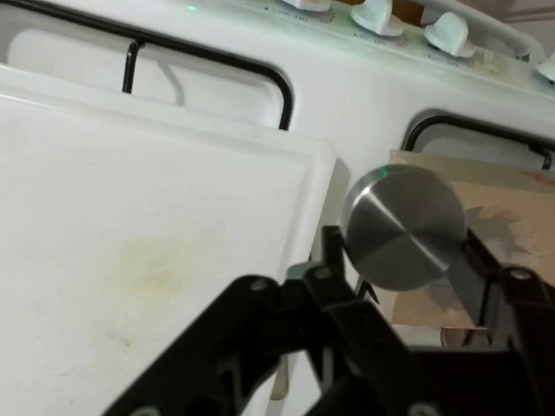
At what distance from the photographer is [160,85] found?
0.339m

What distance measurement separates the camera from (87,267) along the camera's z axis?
33.1 cm

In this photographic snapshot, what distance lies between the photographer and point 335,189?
1.183ft

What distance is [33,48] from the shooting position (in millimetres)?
316

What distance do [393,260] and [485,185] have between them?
143mm

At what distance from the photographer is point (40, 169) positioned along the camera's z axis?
30.5 cm

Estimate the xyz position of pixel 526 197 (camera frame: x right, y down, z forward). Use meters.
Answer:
(0.161, -0.007, 0.261)

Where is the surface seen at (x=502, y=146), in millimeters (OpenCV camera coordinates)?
(198, -54, 358)

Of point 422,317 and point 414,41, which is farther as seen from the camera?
point 414,41

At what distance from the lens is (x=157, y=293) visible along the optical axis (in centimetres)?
34.2

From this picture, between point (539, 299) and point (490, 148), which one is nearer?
point (539, 299)

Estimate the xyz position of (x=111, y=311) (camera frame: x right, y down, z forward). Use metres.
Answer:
(-0.129, 0.081, 0.344)

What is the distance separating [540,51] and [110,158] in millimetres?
443

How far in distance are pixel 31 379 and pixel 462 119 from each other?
1.346 ft

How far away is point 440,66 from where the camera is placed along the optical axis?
13.63 inches

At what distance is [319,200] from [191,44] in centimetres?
14.7

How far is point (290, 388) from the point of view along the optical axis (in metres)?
0.432

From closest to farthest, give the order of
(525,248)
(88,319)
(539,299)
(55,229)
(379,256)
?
(539,299) < (379,256) < (525,248) < (55,229) < (88,319)

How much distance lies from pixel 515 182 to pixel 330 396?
9.82 inches

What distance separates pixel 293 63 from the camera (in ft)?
1.056

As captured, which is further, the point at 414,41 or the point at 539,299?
the point at 414,41

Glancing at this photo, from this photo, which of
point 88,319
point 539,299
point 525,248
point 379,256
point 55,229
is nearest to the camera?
point 539,299

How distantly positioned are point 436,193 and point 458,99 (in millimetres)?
226
